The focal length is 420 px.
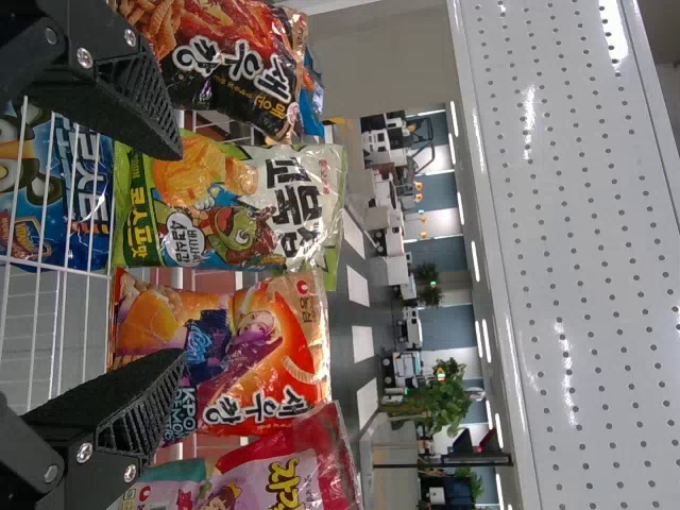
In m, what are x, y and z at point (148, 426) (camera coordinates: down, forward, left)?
(0.054, 0.129, 0.061)

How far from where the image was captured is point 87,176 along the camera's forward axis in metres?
0.435

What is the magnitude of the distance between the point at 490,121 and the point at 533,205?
10.2 centimetres

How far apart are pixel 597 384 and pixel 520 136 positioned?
0.252 m

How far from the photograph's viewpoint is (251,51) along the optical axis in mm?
459

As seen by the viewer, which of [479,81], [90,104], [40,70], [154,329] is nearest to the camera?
[40,70]

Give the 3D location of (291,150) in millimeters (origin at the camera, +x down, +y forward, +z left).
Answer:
(-111, 455, 58)

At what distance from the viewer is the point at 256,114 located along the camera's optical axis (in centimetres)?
48.7

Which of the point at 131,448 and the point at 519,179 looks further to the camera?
the point at 519,179

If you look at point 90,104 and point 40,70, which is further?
point 90,104

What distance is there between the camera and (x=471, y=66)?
18.07 inches

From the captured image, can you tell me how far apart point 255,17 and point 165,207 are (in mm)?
245

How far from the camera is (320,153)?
18.45 inches

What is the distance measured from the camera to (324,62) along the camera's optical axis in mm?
2098

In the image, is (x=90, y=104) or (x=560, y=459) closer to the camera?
(x=90, y=104)

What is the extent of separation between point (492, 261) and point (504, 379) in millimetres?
114

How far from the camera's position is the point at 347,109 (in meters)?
2.401

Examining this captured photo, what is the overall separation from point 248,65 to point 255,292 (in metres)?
0.253

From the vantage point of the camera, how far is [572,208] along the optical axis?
0.411m

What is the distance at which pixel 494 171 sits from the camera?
0.432 meters

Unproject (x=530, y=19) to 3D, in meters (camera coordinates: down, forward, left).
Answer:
(-0.257, 0.457, -0.205)

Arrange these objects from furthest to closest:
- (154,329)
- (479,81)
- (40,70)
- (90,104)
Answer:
1. (479,81)
2. (154,329)
3. (90,104)
4. (40,70)

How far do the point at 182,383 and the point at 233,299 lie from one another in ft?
0.286
